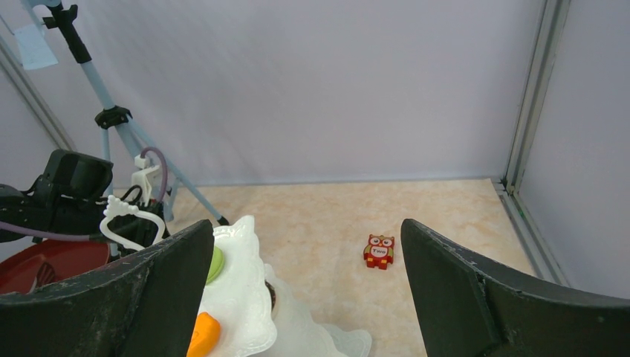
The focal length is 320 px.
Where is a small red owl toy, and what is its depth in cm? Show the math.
Pixel: (379, 249)
Endpoints: (364, 250), (393, 253)
Size in the image = √((393 - 364)² + (253 - 250)²) = 29 px
Actual size ≈ 5.3 cm
Distance from the camera = focal length · actual size / size in the image = 320 · 5.3 / 29 = 58.5 cm
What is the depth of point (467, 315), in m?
0.09
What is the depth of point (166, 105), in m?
0.81
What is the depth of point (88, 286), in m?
0.07
